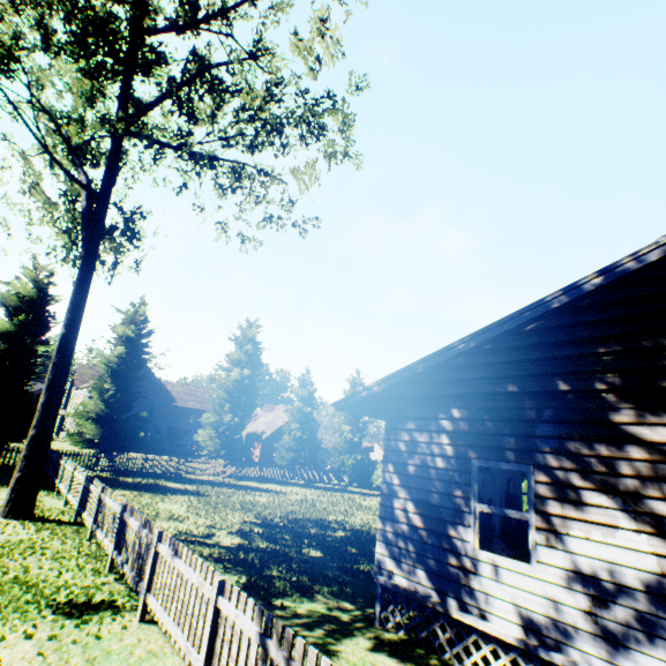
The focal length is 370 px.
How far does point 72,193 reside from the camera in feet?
51.2

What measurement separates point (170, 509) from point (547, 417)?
14989mm

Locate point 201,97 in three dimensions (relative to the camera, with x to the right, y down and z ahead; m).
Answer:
(-4.67, -8.26, 13.14)

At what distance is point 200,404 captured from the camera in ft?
209

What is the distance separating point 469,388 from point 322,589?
19.9ft

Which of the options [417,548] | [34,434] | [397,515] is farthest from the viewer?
[34,434]

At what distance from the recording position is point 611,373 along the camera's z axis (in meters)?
5.72

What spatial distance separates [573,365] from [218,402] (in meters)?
30.3

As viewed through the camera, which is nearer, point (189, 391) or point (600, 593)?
point (600, 593)

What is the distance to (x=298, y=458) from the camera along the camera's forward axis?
34.3m

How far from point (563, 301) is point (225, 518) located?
556 inches

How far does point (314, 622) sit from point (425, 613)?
83.3 inches

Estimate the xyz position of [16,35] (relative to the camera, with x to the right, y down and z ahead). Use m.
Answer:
(-10.09, -9.45, 11.72)

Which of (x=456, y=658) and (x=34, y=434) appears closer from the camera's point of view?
(x=456, y=658)

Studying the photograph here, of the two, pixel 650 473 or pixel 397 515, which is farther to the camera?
pixel 397 515

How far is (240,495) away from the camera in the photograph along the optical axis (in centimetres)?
2092

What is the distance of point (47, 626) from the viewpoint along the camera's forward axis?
5.54 metres

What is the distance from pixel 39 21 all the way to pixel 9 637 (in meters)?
14.8

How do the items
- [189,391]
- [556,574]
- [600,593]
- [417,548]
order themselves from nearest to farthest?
[600,593], [556,574], [417,548], [189,391]

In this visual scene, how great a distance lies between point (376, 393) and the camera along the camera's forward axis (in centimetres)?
833

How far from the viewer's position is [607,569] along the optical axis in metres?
5.06

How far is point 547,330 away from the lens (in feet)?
21.5

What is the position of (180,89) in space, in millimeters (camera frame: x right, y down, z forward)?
(-4742, -7505, 11530)
